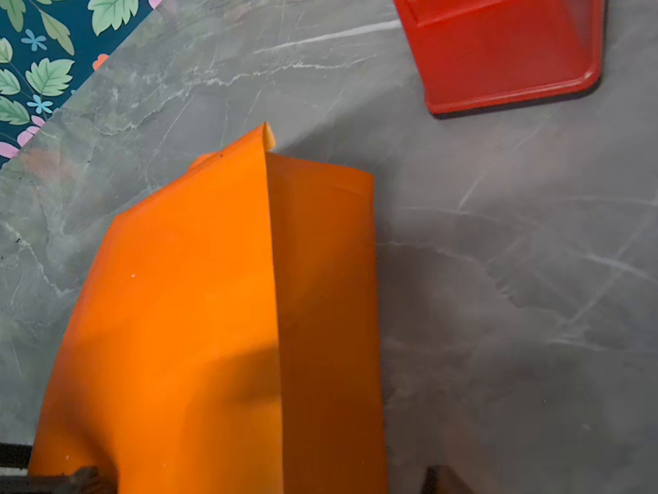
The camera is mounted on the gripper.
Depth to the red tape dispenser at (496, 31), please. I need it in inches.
6.0

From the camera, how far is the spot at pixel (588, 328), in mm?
152

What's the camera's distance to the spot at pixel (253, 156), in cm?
15.0

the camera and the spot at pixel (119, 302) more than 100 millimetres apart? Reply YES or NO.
YES.

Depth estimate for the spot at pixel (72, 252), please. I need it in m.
0.371

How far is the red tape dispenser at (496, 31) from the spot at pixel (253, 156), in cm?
8.8

